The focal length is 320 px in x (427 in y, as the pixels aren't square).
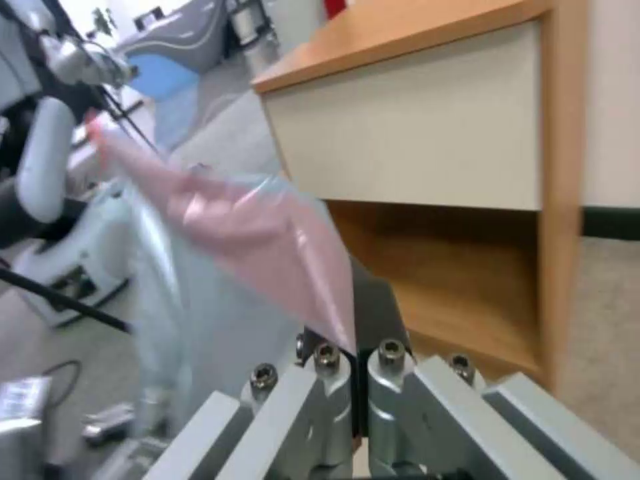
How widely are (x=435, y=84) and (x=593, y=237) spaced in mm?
557

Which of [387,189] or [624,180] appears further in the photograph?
[624,180]

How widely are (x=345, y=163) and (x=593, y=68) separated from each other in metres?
0.452

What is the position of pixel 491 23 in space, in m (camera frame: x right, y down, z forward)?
(0.151, -0.142, 0.283)

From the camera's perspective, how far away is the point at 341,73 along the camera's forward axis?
15.84 inches

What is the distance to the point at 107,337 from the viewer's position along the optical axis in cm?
103.1

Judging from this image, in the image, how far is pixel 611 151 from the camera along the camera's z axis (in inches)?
23.23

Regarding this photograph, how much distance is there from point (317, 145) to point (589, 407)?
498mm

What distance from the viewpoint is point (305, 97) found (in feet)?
1.482

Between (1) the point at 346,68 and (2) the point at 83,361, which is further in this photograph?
(2) the point at 83,361

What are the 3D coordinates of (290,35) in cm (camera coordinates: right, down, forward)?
(-9.7, -51.5, 109.1)

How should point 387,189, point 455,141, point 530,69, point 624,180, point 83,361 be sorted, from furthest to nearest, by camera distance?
1. point 83,361
2. point 624,180
3. point 387,189
4. point 455,141
5. point 530,69

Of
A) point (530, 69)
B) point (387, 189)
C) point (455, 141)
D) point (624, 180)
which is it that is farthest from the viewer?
point (624, 180)

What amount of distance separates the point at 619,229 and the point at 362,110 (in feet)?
1.984

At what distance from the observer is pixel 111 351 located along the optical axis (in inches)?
38.34

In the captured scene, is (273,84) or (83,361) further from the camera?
(83,361)

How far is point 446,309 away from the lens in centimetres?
58.6

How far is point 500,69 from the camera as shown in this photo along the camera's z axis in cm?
31.0

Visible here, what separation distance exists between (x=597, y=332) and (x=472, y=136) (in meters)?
0.408

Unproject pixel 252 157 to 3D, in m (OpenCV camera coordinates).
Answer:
(-0.346, -0.319, 1.680)

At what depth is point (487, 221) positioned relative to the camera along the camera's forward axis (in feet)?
2.253

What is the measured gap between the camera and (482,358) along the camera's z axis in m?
0.520

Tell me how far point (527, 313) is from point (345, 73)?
411 mm
